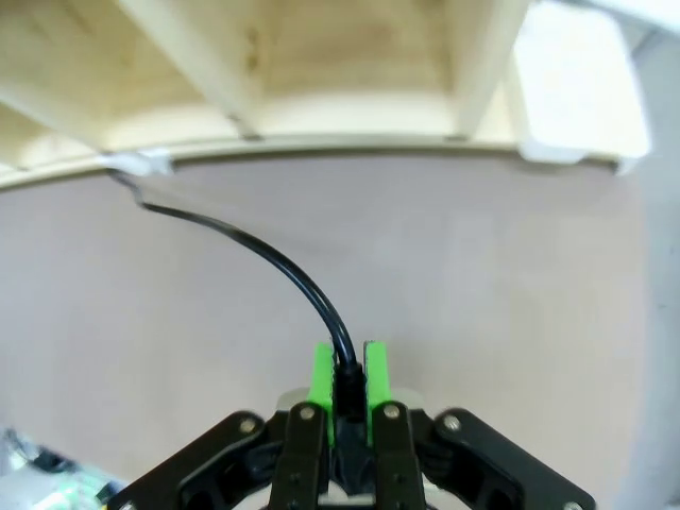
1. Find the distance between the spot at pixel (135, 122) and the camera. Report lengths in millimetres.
361 mm, roughly.
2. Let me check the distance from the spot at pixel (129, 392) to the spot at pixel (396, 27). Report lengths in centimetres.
50.9 cm or so.
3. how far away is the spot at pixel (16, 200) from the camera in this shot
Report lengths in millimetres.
It's about 470 mm away.
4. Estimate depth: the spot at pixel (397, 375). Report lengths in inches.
Looks like 14.4 in.
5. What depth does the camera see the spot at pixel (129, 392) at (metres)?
Close to 0.403 m.
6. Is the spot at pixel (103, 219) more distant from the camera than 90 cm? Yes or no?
no
